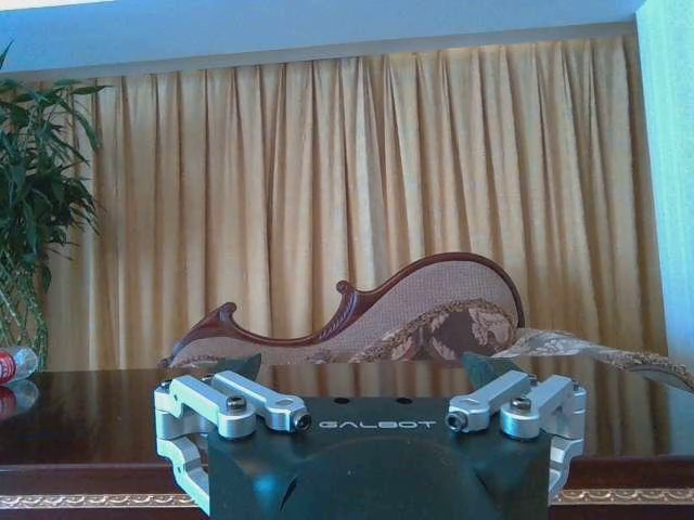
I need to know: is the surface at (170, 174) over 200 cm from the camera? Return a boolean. True
